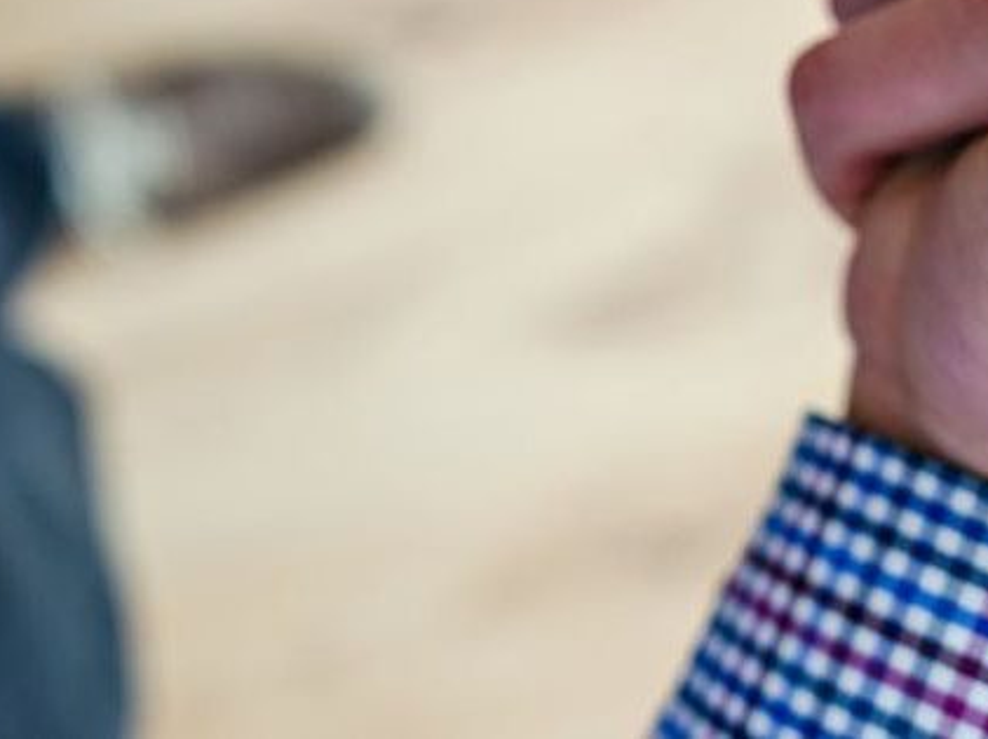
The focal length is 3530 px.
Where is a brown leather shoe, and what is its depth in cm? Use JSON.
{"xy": [193, 137], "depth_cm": 229.3}
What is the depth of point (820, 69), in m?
1.324
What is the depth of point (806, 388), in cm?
226.0
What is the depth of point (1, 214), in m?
2.175
